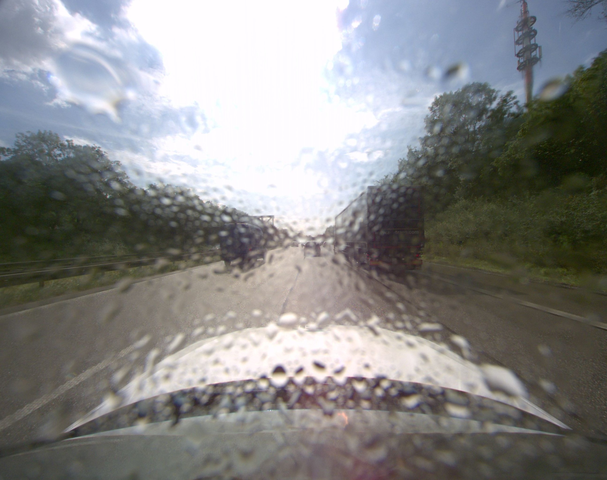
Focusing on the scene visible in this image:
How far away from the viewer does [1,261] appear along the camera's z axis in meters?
23.3

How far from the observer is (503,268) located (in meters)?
12.5

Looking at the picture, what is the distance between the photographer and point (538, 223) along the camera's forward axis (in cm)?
1210

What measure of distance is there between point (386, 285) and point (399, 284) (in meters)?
0.59

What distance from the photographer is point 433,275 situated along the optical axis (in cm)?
971

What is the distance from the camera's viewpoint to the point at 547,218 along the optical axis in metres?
11.1

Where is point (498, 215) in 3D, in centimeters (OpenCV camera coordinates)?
(1328, -159, 1580)

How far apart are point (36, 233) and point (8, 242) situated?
200 inches

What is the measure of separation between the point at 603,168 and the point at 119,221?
63829 millimetres

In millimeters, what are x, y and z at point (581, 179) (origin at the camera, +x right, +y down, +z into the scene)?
(15026, -3223, 12459)

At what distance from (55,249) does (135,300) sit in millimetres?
37412

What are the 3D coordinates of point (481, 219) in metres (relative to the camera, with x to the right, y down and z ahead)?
(11.75, -1.30, 15.40)

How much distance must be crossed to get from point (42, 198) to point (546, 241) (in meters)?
49.4

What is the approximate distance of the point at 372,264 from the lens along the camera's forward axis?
9.99 metres

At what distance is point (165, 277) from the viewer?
10.1m

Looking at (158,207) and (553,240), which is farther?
(158,207)

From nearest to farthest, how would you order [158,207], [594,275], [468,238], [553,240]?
[594,275] → [553,240] → [468,238] → [158,207]

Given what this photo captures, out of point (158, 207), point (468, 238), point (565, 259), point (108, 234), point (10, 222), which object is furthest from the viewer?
point (158, 207)

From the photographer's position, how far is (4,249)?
2503 cm

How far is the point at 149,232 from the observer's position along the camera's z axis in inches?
2085

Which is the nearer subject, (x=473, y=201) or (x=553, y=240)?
(x=553, y=240)

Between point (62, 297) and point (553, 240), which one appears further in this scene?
point (553, 240)

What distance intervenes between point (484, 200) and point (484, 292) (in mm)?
21864
